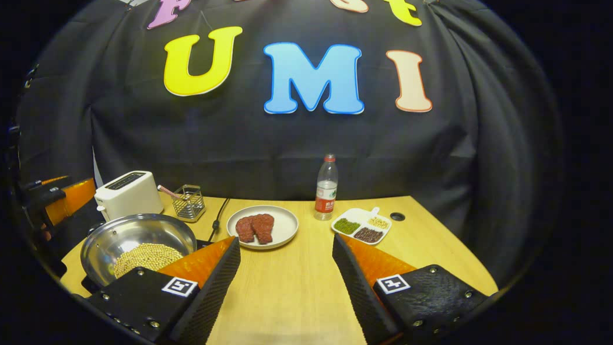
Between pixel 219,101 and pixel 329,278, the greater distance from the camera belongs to pixel 219,101.
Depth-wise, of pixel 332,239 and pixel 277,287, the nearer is pixel 277,287.
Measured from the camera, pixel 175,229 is 0.300 m away.
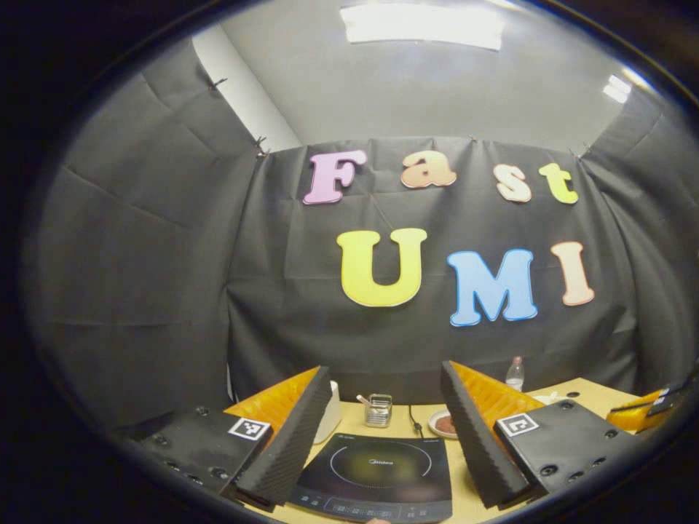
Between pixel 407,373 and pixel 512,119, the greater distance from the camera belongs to pixel 512,119.
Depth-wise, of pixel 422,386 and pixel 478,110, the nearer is pixel 422,386.
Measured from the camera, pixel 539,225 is 0.790 m away.
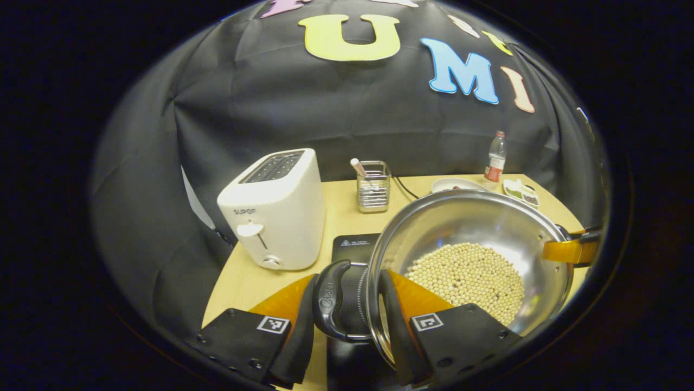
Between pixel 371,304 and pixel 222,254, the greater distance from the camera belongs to pixel 222,254.
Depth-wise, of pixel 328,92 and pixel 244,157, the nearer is pixel 328,92.
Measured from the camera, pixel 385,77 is 0.406 m away.
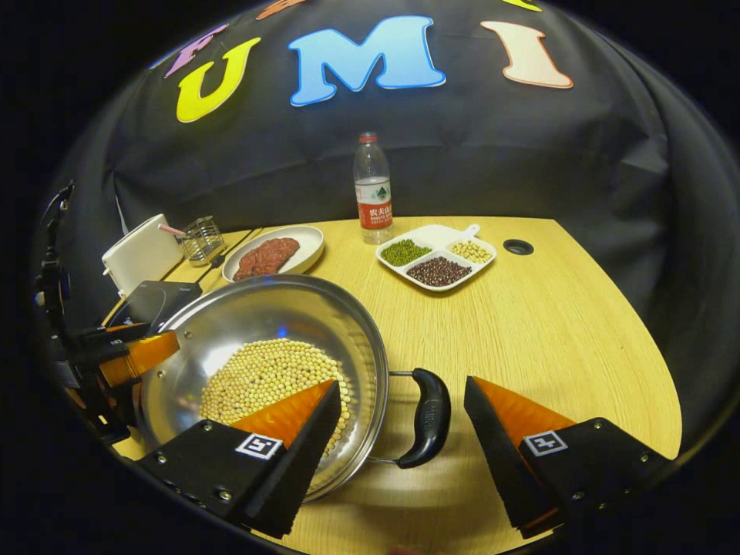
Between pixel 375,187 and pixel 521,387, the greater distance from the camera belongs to pixel 375,187.
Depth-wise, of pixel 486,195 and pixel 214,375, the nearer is pixel 214,375.
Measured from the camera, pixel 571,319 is 0.217 m away.
